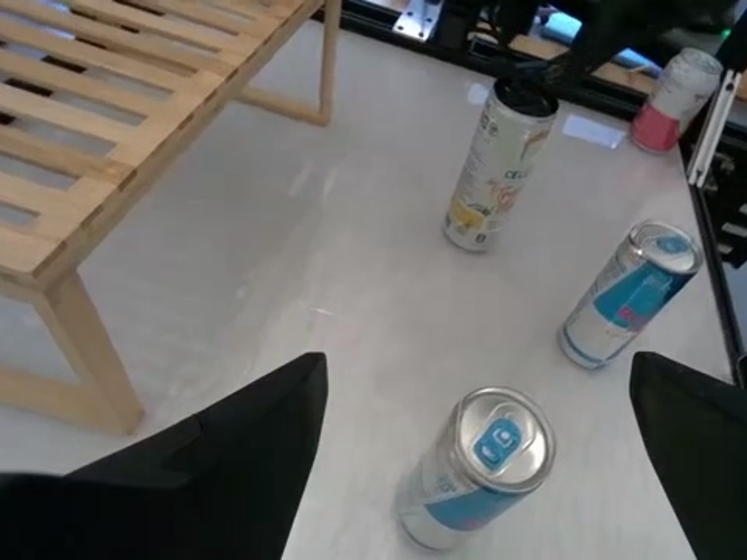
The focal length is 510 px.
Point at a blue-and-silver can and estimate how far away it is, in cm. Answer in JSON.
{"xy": [657, 262], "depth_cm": 33.7}
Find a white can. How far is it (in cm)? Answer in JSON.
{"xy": [522, 108], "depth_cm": 36.7}
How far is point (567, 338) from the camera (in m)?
0.43
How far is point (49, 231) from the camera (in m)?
0.20
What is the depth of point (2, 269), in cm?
19.1
